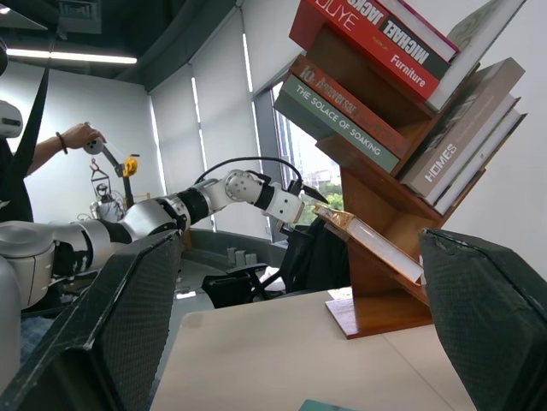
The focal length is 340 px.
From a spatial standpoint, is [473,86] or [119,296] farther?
[473,86]

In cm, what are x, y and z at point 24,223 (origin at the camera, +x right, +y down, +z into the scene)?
(-25.2, 1.8, 34.3)

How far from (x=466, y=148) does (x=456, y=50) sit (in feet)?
0.47

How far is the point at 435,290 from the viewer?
9.2 cm

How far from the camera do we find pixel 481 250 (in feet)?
0.25

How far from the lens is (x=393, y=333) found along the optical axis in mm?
558

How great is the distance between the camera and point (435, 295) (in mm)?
92

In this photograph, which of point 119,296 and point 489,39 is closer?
point 119,296

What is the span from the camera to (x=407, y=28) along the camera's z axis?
1.530 ft

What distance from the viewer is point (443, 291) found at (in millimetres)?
87

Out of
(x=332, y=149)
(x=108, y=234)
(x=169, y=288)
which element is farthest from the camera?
(x=332, y=149)

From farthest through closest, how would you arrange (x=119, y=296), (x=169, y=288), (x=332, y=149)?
(x=332, y=149) → (x=169, y=288) → (x=119, y=296)

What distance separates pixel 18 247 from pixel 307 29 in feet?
1.54

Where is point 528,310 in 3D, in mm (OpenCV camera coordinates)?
(48, 19, 62)

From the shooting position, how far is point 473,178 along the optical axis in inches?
20.99

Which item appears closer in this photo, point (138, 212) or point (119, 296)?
point (119, 296)

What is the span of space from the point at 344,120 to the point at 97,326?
1.552 ft

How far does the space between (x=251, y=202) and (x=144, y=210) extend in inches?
7.07

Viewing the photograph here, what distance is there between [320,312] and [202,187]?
1.146ft

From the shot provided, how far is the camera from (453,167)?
1.685 feet

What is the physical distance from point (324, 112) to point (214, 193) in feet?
0.70

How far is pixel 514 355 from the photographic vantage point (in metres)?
0.06

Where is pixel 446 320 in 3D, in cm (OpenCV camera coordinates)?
(4.5, 2.9, 8.5)
